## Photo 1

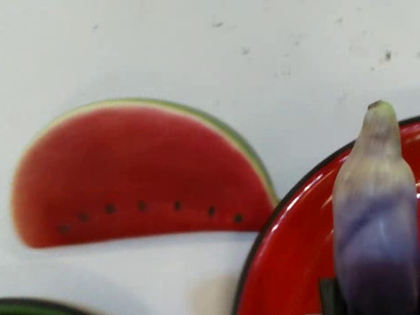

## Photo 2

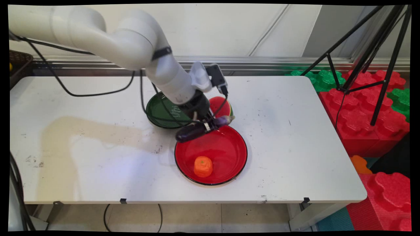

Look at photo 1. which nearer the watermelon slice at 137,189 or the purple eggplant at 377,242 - the purple eggplant
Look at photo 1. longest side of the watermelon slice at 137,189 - 13.5cm
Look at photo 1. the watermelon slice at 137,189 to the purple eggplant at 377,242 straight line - 17.9cm
